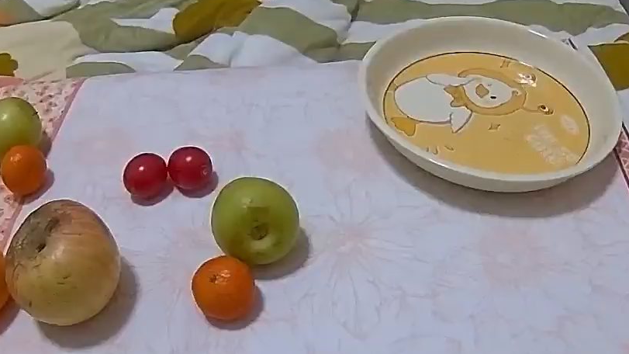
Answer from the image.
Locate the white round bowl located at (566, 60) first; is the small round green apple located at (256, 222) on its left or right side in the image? left
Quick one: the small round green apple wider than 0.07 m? no
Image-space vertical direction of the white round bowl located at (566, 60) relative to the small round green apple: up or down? up
